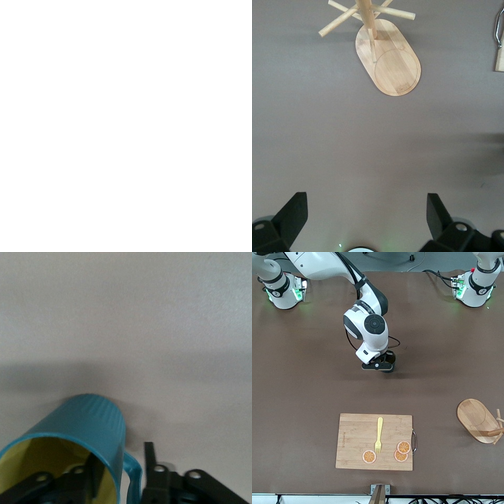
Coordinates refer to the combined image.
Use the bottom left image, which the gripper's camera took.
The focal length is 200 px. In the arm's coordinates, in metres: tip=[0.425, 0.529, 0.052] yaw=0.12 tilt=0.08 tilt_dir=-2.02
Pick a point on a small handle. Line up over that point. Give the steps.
Small handle: at (135, 475)
Where the gripper would land: (123, 452)
Offset right in the picture: about 0.007 m
Offset up in the picture: about -0.034 m
Picture right, in the arm's axes = (cos(yaw), sin(yaw)) = (cos(0.12), sin(0.12)) = (0.993, 0.120)
Picture up, in the arm's axes = (-sin(yaw), cos(yaw)) = (-0.120, 0.993)
Move = offset right * picture right + offset up * picture up = 0.007 * (0.993, 0.120) + (-0.034) * (-0.120, 0.993) = (0.011, -0.033) m
New position = tip + move = (0.425, 0.529) + (0.011, -0.033) = (0.436, 0.496) m
Length of the move = sqrt(0.011^2 + (-0.033)^2) = 0.035 m
Lined up already (within 0.02 m)? 0.035 >= 0.02, so no
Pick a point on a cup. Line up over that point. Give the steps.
Cup: at (86, 422)
Where the gripper would land: (123, 452)
Offset right in the picture: about -0.026 m
Offset up in the picture: about 0.030 m
Picture right, in the arm's axes = (cos(yaw), sin(yaw)) = (cos(0.12), sin(0.12)) = (0.993, 0.120)
Picture up, in the arm's axes = (-sin(yaw), cos(yaw)) = (-0.120, 0.993)
Move = offset right * picture right + offset up * picture up = -0.026 * (0.993, 0.120) + 0.030 * (-0.120, 0.993) = (-0.029, 0.027) m
New position = tip + move = (0.425, 0.529) + (-0.029, 0.027) = (0.396, 0.556) m
Length of the move = sqrt((-0.029)^2 + 0.027^2) = 0.040 m
Lined up already (within 0.02 m)? 0.040 >= 0.02, so no
